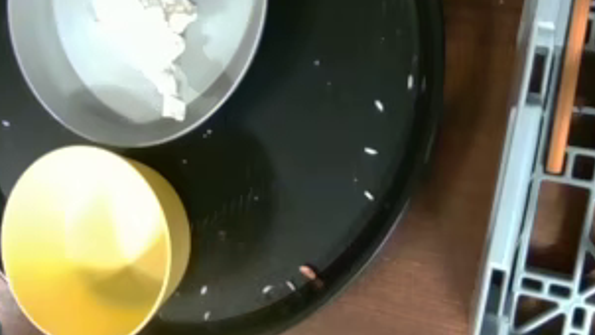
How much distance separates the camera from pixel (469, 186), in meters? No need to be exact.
The depth is 0.36 m.
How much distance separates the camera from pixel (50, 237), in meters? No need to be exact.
The depth is 0.42 m.
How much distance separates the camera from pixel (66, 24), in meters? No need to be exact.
The depth is 0.43 m.
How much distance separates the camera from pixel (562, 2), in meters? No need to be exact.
The depth is 0.25 m.
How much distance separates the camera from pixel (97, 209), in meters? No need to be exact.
The depth is 0.43 m.
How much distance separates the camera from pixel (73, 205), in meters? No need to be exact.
The depth is 0.43 m.
